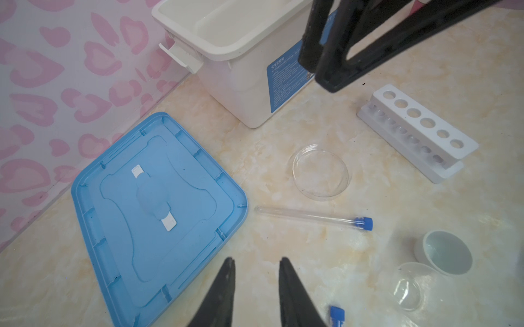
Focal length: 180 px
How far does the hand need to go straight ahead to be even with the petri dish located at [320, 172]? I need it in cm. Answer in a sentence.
Only counting the approach direction, the petri dish located at [320, 172] is forward of the fingertip plane by 20.4 cm.
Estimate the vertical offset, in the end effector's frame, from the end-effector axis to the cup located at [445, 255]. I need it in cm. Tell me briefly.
Go 9.4 cm down.
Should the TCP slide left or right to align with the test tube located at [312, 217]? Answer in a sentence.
To grasp the test tube located at [312, 217], the jaws have to slide right.
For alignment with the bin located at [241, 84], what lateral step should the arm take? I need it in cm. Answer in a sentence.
The arm's lateral step to align the jaws with the bin located at [241, 84] is 1.7 cm left.
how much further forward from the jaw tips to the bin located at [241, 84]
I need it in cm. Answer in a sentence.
The remaining forward travel before the fingers are even with the bin located at [241, 84] is 22.6 cm.
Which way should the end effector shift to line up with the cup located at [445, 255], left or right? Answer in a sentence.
Horizontally, the cup located at [445, 255] is offset from the gripper to the right.
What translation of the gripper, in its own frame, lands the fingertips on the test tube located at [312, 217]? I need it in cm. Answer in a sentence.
Move the gripper 8.9 cm right, 10.5 cm down and 15.0 cm forward.
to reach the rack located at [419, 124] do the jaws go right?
yep
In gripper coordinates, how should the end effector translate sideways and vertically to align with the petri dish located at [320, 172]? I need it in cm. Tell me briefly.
Move the gripper 11.2 cm right and 6.3 cm down.
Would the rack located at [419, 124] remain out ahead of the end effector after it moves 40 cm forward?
nope
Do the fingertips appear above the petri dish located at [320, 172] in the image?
Nope.
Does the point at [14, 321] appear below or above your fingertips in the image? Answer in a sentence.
The point at [14, 321] appears below the fingertips in the image.
